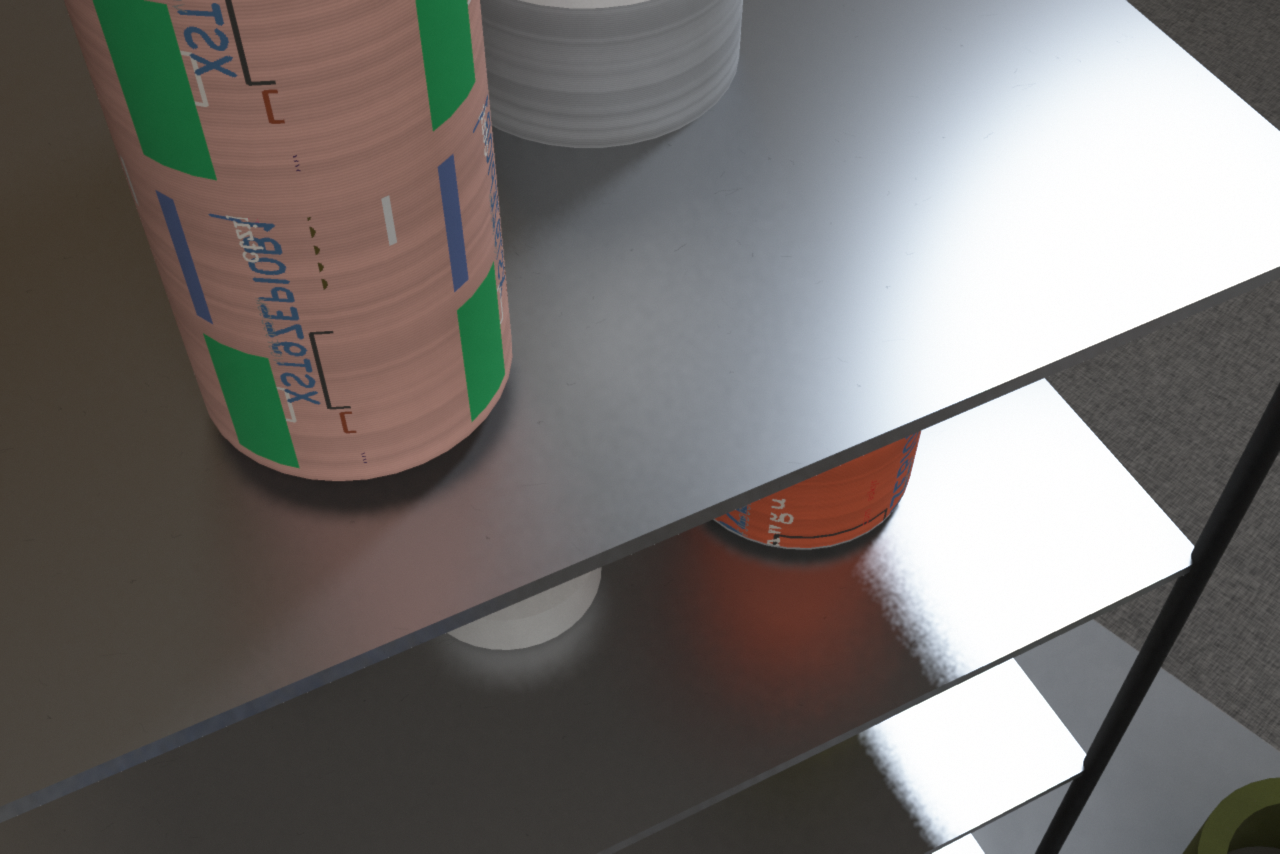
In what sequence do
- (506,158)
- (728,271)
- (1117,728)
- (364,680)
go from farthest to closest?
1. (1117,728)
2. (364,680)
3. (506,158)
4. (728,271)

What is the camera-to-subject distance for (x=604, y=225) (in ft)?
1.14

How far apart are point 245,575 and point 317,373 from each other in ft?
0.15

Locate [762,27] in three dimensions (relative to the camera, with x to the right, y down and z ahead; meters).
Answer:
(0.032, -0.104, 0.392)

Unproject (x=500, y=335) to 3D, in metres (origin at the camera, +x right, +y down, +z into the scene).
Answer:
(-0.027, -0.018, 0.297)

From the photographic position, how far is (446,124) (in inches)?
9.56

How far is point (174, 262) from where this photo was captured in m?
0.26

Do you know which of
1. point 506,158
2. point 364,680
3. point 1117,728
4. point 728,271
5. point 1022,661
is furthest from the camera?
point 1022,661

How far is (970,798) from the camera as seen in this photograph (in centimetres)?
55.9

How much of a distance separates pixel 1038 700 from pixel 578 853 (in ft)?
0.83

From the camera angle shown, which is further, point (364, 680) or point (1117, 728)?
point (1117, 728)

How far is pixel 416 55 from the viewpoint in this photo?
22.8 cm

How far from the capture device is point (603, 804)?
1.336 feet

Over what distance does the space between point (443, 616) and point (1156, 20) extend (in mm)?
2030

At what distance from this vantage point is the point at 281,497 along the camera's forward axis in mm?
298

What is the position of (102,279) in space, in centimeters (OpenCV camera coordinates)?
(-11.9, -3.3, 33.5)

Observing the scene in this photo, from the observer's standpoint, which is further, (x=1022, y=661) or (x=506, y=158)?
(x=1022, y=661)

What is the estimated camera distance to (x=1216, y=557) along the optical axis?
1.476 ft

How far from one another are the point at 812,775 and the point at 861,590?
0.14 m

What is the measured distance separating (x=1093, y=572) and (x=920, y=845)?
14.7 cm

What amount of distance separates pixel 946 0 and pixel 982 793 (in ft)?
0.98

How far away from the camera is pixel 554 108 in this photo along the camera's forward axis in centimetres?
35.4

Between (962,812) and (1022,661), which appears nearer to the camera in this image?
(962,812)
